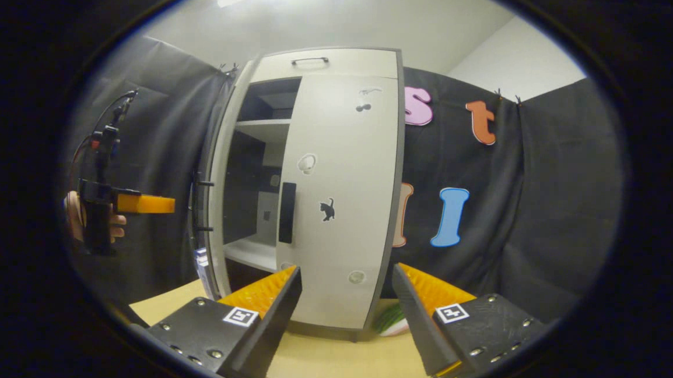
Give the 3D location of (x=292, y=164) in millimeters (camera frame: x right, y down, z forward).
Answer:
(-105, -66, 436)

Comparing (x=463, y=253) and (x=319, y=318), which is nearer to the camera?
(x=319, y=318)

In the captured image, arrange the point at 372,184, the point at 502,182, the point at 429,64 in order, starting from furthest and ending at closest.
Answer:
the point at 429,64
the point at 502,182
the point at 372,184

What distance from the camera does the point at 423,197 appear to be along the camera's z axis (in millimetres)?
738

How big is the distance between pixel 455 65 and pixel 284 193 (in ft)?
8.10

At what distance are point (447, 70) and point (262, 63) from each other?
227.3 centimetres

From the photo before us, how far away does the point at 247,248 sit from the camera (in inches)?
23.28

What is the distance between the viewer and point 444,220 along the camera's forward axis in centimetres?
73.2

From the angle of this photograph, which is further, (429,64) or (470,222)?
(429,64)

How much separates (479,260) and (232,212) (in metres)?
1.18

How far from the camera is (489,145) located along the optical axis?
0.68 meters

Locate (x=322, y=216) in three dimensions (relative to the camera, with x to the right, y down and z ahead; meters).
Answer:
(-0.032, 0.073, 0.423)

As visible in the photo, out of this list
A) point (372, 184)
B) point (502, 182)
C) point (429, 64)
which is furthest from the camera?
point (429, 64)

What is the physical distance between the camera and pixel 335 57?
43.6 centimetres

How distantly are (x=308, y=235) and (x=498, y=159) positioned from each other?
96.8 cm

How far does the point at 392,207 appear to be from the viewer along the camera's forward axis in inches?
15.89

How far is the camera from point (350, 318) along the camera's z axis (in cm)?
40.9

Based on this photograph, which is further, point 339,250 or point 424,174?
point 424,174

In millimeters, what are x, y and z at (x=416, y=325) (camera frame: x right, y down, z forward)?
(45, 91, 74)

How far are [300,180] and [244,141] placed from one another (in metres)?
0.35

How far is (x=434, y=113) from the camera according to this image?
0.71 m

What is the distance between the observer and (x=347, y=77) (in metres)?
0.42

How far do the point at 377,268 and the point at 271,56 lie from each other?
815mm
